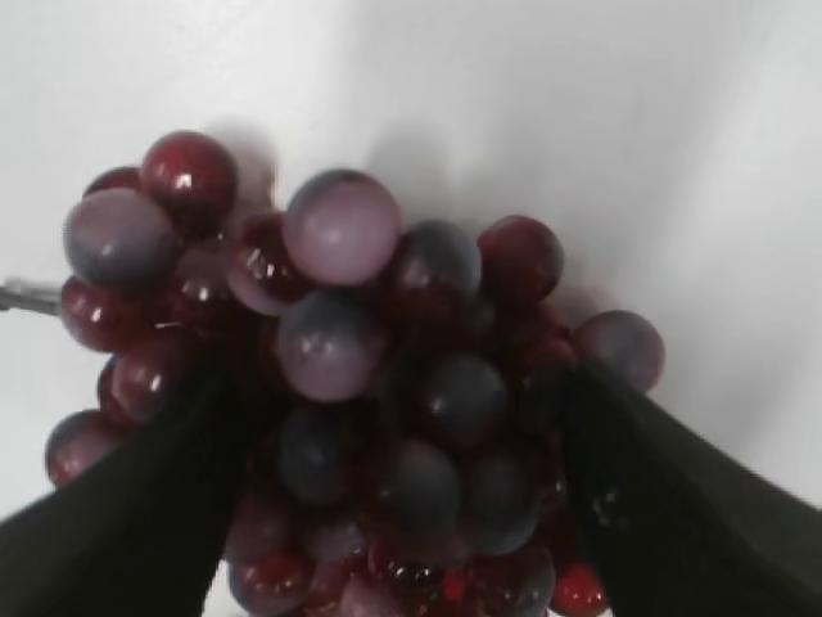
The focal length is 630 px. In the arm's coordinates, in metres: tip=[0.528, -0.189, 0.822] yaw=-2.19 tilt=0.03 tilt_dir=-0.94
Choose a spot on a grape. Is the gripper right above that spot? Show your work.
Grape: at (332, 350)
Going straight down, the gripper lands at: (407, 417)
Gap right in the picture ≈ -0.012 m
Gap up in the picture ≈ 0.024 m
Picture right, in the arm's axes = (cos(yaw), sin(yaw)) = (cos(-2.19), sin(-2.19)) = (-0.580, -0.814)
Picture up, in the arm's axes = (-sin(yaw), cos(yaw)) = (0.814, -0.580)
Move = gap right * picture right + gap up * picture up = -0.012 * (-0.580, -0.814) + 0.024 * (0.814, -0.580) = (0.026, -0.004) m
Goal = tip + move = (0.528, -0.189) + (0.026, -0.004) = (0.554, -0.193) m
Distance to move = sqrt(0.026^2 + (-0.004)^2) = 0.026 m
Lined up (within 0.02 m)? 0.026 >= 0.02, so no
